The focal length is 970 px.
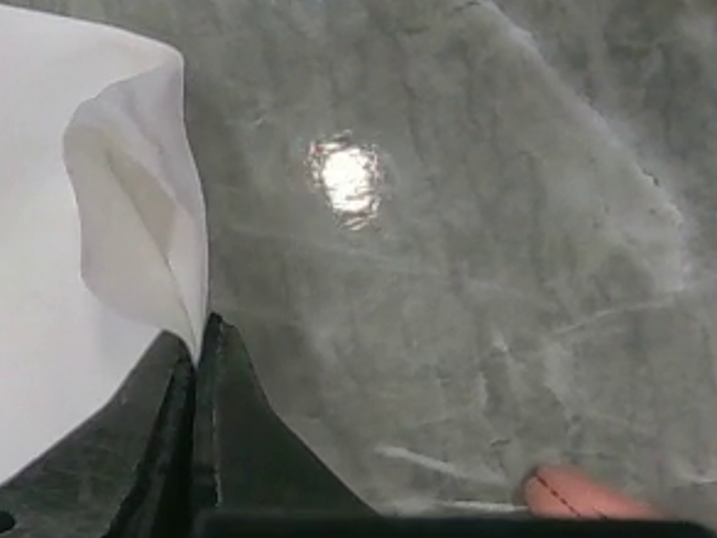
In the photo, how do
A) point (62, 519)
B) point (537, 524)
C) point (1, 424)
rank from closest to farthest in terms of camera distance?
point (537, 524)
point (62, 519)
point (1, 424)

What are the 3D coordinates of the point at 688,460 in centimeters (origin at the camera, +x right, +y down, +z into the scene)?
(6.0, 3.5, 18.8)

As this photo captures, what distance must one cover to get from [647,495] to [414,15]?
99mm

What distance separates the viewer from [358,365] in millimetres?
180

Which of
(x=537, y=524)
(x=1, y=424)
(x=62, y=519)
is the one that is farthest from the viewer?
(x=1, y=424)

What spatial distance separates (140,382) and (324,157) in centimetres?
7.6

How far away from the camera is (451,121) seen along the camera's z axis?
18.3 centimetres

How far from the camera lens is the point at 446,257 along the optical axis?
183mm

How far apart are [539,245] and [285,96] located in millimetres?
55

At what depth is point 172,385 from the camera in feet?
0.375

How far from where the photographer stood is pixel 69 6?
0.175 metres

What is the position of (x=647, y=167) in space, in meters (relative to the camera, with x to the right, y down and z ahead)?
(0.053, -0.019, 0.188)

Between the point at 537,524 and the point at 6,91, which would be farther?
the point at 6,91

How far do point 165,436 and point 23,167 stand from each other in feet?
0.303

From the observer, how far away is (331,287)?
0.180m

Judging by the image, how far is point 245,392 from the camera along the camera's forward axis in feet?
0.369

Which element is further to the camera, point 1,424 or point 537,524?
point 1,424

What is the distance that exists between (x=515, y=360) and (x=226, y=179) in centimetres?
6.3

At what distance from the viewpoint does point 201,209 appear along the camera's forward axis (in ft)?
0.581

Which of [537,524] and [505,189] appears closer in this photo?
[537,524]

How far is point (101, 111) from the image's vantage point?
0.174 meters

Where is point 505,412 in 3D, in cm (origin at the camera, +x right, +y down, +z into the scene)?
(2.6, 2.6, 18.4)

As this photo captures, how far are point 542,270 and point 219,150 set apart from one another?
2.52 inches
